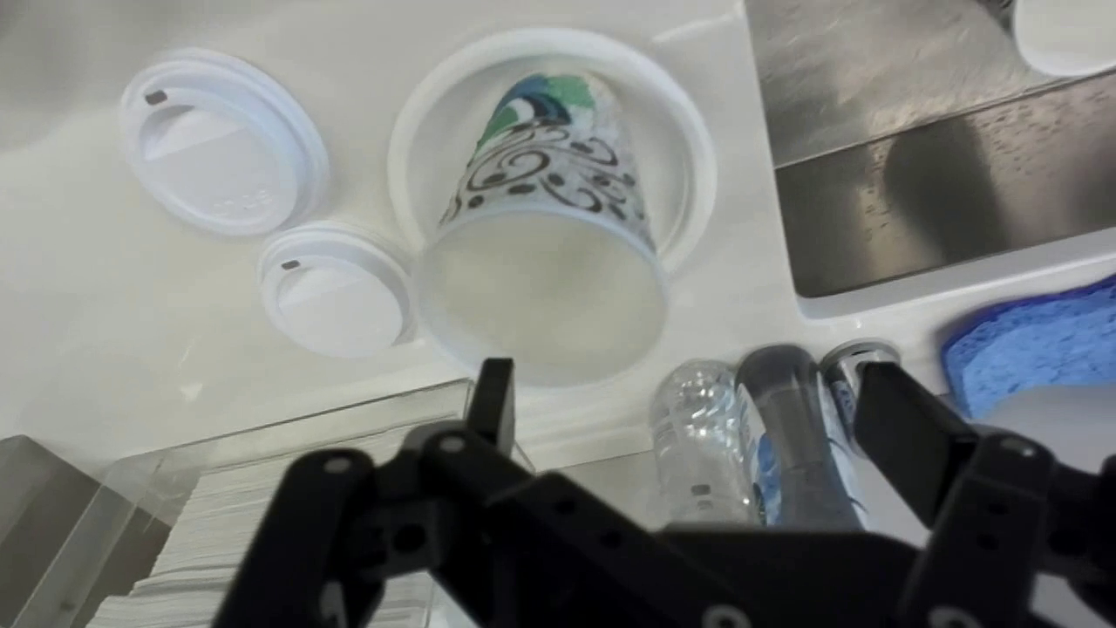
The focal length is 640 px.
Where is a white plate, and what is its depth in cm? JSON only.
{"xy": [455, 97], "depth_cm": 27.1}
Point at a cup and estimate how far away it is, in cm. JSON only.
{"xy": [540, 280], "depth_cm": 20.3}
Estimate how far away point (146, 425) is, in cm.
45.1
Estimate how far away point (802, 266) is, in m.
0.41
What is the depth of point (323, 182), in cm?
30.7
